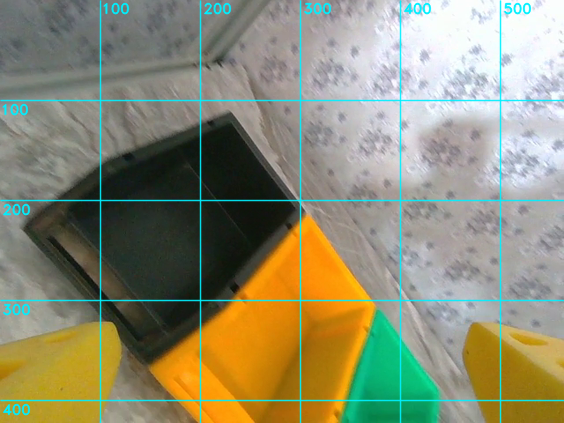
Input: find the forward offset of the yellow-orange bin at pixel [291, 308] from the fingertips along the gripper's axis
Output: 225 mm.
